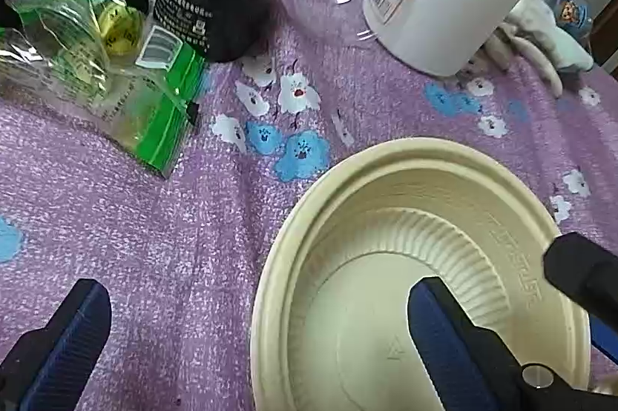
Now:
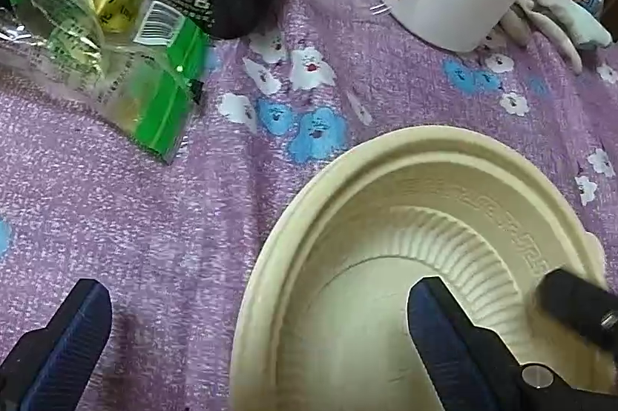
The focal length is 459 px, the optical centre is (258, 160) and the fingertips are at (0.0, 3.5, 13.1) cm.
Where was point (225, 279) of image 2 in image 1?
[215, 283]
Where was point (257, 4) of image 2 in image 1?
[250, 32]
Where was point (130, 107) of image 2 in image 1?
[132, 126]
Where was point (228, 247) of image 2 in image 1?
[218, 255]
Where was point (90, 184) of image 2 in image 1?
[94, 195]
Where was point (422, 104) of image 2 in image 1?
[402, 126]
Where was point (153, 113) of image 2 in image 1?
[152, 132]
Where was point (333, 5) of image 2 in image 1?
[322, 30]
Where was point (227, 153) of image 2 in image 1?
[219, 170]
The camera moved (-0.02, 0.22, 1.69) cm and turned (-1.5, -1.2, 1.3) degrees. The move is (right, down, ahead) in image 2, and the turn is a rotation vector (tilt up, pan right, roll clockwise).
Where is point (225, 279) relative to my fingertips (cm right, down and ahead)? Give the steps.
Match in image 1: (215, 283)
Lens distortion: small
Corrected for the turn = (215, 283) rotated by (1.5, 1.2, -1.3) degrees = (228, 271)
Shift in y = 271 - 279 = -8 px, too small to triangulate
Estimated depth ≈ 14.6 cm
Right of the camera = (x - centre x) × depth / focal length = (225 - 258) × 14.6 / 459 = -1.0 cm
Down from the camera = (y - centre y) × depth / focal length = (279 - 160) × 14.6 / 459 = 3.8 cm
Offset = (right, down, depth) - fingertips = (-1.0, 3.8, 14.6) - (0.0, 3.5, 13.1) = (-1.0, 0.3, 1.5) cm
Between the fingers? maybe
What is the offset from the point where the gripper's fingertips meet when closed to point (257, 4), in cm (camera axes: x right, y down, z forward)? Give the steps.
Match in image 1: (250, 32)
Lens distortion: too large to triangulate
Estimated depth ≈ 20.1 cm
Right of the camera ≈ -0.1 cm
Down from the camera ≈ -7.1 cm
Offset = (right, down, depth) - fingertips = (-0.1, -7.1, 20.1) - (0.0, 3.5, 13.1) = (-0.1, -10.6, 7.0) cm
Between the fingers? no
